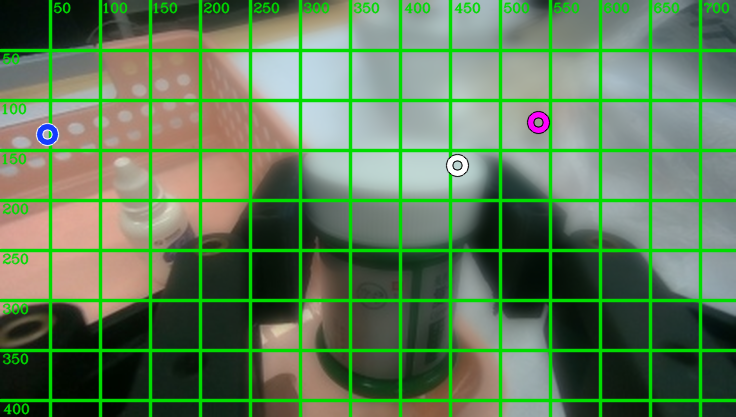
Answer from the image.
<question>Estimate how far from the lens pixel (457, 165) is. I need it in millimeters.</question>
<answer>76</answer>
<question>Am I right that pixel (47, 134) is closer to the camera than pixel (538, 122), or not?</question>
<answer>nope</answer>
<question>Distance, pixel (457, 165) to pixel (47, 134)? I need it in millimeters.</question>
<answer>284</answer>
